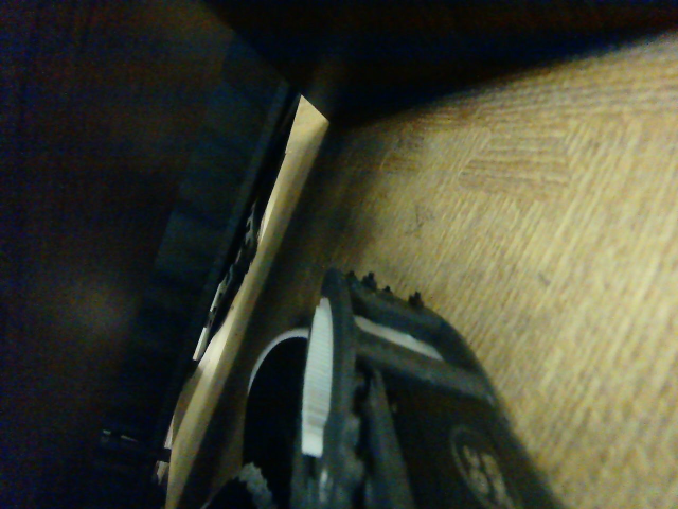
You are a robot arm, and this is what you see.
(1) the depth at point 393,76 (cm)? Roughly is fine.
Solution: 13 centimeters
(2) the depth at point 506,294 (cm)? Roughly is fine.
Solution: 7 centimeters
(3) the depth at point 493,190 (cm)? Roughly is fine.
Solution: 8 centimeters
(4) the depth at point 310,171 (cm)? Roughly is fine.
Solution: 25 centimeters
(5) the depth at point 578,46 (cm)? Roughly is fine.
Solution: 7 centimeters
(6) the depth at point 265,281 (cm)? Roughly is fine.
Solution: 25 centimeters
